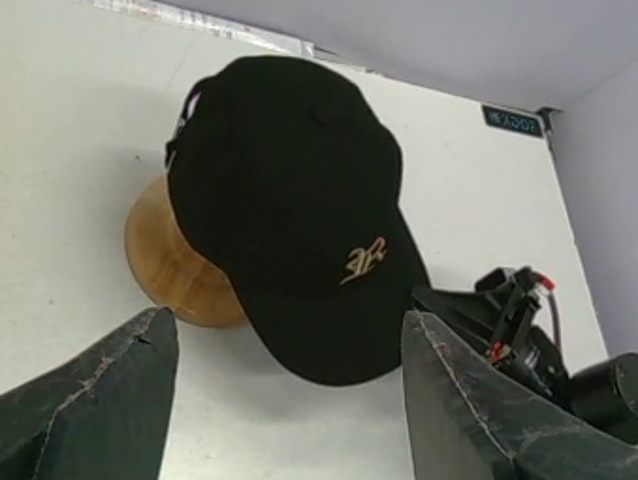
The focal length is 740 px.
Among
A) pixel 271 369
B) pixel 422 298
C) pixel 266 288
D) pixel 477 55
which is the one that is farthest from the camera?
pixel 477 55

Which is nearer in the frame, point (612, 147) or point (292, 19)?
point (292, 19)

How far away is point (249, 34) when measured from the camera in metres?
0.841

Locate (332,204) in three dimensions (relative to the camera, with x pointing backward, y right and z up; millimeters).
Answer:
(-507, 9, 24)

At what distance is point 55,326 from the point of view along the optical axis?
594 millimetres

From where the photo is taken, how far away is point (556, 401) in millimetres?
626

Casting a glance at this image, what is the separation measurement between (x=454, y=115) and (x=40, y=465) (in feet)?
3.031

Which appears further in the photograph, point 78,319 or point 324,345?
point 78,319

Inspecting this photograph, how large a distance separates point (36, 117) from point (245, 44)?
0.263 metres

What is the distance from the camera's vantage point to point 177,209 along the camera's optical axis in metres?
0.528

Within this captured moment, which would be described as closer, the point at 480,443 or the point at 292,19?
the point at 480,443

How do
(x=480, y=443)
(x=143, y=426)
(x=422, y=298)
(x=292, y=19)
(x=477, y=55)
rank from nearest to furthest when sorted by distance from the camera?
(x=480, y=443)
(x=143, y=426)
(x=422, y=298)
(x=292, y=19)
(x=477, y=55)

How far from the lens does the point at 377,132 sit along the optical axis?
1.760 feet

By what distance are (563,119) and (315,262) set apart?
2.305 feet

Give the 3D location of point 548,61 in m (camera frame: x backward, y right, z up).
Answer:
(-0.973, 0.302, 0.235)

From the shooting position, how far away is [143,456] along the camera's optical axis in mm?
122

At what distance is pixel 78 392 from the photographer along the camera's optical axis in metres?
0.097

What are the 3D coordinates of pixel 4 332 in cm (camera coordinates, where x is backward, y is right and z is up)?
(-57.3, -24.5, -7.2)

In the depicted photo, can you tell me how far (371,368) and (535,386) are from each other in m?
0.149

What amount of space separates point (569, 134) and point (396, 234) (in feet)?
1.990

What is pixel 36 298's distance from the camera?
1.955 feet

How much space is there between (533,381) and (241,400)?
25.1 centimetres

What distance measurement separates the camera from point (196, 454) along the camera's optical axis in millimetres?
611
